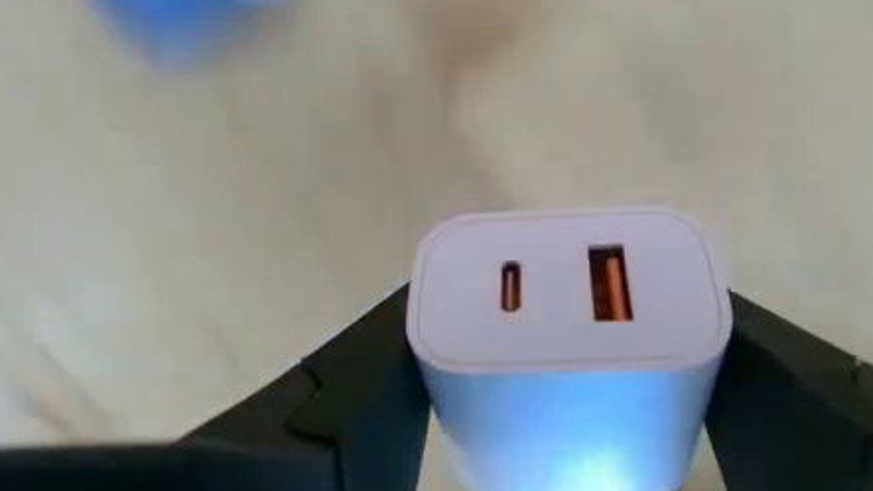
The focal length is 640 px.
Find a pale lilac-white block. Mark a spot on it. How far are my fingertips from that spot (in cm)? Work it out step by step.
Where the fingertips would meet: at (569, 309), depth ~ 10.9 cm
Pale lilac-white block: at (568, 324), depth ~ 8.4 cm
Ahead = object depth - fingertip depth = 8.4 - 10.9 = -2.5 cm
Right of the fingertips ~ -0.3 cm
Down from the fingertips ~ -0.2 cm
Straight-line distance = sqrt(ahead**2 + right**2 + down**2) = sqrt((-2.5)**2 + (-0.3)**2 + (-0.2)**2) = 2.5 cm
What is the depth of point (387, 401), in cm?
7.4
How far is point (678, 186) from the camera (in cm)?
18.3
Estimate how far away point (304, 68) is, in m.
0.172
